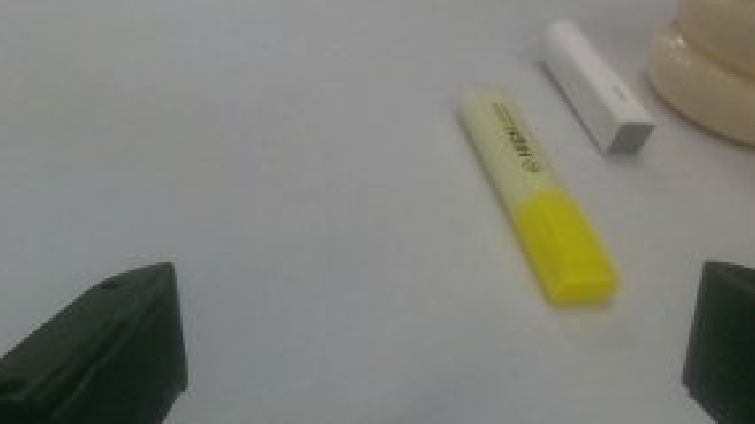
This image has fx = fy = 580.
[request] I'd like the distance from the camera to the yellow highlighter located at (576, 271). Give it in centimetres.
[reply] Roughly 18.6 centimetres.
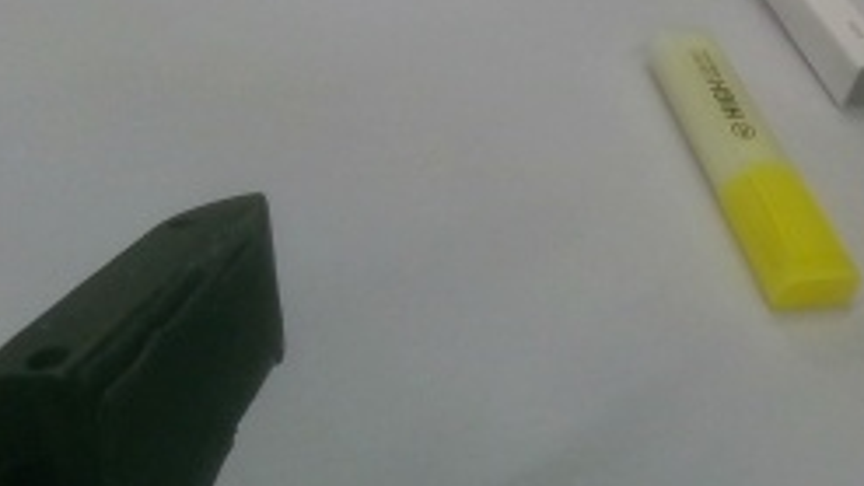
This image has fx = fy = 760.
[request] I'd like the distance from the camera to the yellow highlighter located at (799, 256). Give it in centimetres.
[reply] Roughly 19.2 centimetres.
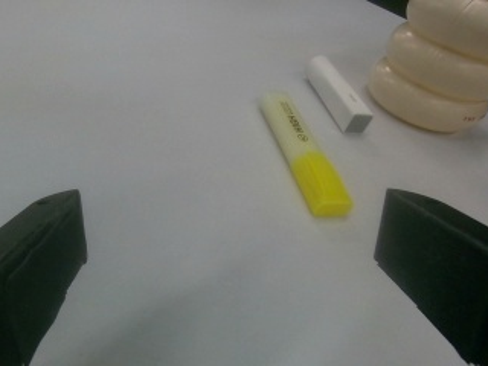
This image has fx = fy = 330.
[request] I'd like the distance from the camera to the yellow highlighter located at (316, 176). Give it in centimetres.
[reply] Roughly 19.6 centimetres.
